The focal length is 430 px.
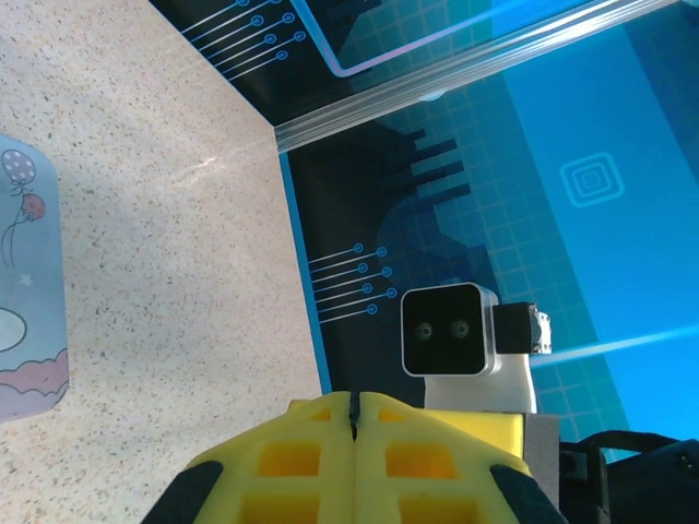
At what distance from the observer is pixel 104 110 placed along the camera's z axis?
0.374 metres

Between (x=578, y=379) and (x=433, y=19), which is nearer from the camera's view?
(x=578, y=379)

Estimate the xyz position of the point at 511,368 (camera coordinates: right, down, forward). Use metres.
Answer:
(0.071, 0.047, 0.186)

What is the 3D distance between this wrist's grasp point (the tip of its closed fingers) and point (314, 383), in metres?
0.562

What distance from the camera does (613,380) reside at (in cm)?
59.1

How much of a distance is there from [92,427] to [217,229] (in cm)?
26.7

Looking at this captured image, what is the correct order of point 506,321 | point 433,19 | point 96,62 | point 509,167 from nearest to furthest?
point 506,321, point 96,62, point 433,19, point 509,167

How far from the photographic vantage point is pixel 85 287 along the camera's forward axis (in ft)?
1.000

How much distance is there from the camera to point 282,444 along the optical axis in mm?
70

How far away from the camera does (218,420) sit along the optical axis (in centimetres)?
40.4

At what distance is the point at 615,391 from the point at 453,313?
0.531m

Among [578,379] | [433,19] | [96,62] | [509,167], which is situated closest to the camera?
[96,62]

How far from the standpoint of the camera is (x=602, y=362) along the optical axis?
60.0 centimetres

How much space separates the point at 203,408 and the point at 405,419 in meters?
0.358

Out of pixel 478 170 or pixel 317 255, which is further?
pixel 317 255

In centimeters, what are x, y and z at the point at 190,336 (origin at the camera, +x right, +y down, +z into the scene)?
(-15.0, 7.1, 40.0)

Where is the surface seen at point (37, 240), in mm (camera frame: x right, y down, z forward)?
(-147, -10, 198)

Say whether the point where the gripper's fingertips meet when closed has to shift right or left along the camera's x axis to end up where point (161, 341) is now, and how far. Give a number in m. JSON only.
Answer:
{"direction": "left", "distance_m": 0.162}

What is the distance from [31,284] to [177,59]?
42.7cm

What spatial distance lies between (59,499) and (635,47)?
0.887 meters

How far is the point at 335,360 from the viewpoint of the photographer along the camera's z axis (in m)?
0.730

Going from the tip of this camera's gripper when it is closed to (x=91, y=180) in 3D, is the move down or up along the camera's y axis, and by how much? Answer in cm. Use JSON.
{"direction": "up", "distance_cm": 9.9}

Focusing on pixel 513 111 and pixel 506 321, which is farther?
pixel 513 111

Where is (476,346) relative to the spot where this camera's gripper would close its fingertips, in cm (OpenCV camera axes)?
(5.5, 0.3, 9.4)

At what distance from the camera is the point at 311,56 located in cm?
67.4

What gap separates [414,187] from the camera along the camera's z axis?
748 millimetres

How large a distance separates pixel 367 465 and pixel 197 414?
36.1cm
